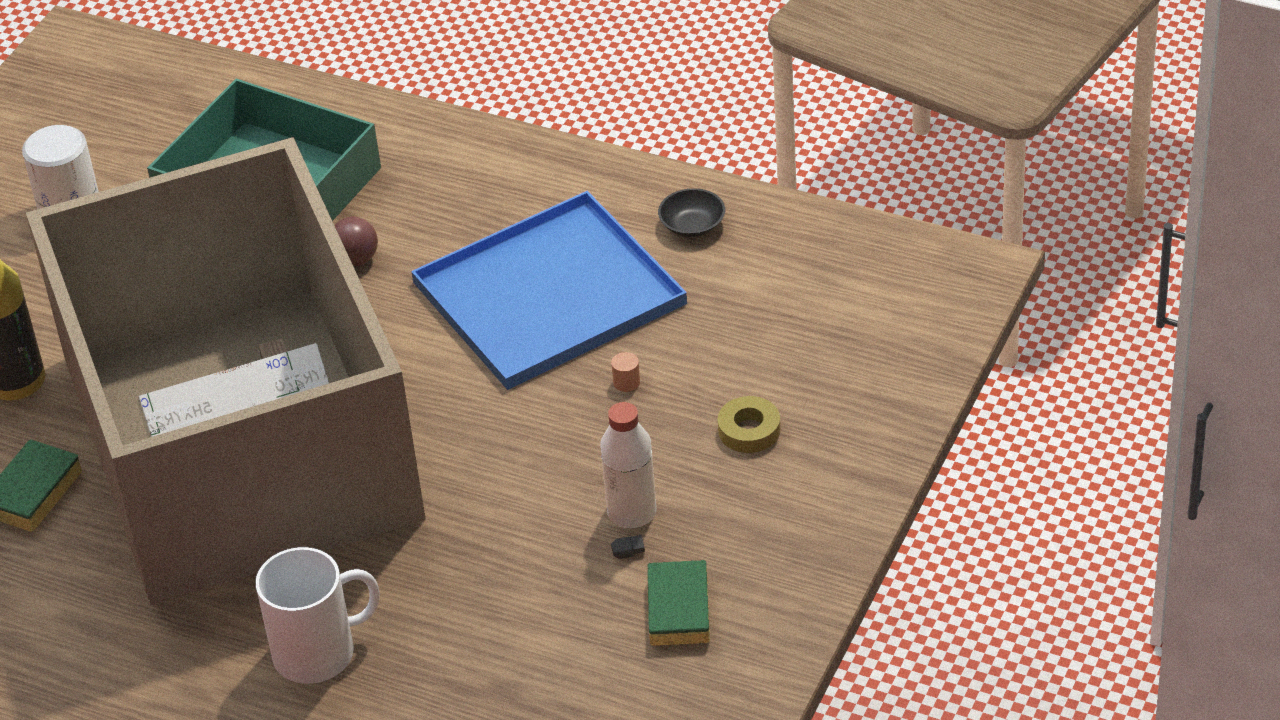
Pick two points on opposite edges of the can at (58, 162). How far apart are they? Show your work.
Actual span ≈ 7.3 cm
Edges: (27, 171), (89, 155)
Span in pixels = √((89 - 27)² + (171 - 155)²) = 64 px
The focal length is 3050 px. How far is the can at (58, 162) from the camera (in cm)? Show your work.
Depth = focal length × actual span / span in pixels = 3050 × 7.3 / 64 = 347.9 cm
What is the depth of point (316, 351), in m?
3.287
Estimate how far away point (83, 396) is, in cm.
324.0
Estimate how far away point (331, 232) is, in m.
3.229
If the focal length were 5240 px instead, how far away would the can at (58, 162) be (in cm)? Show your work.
Depth = focal length × actual span / span in pixels = 5240 × 7.3 / 64 = 597.7 cm
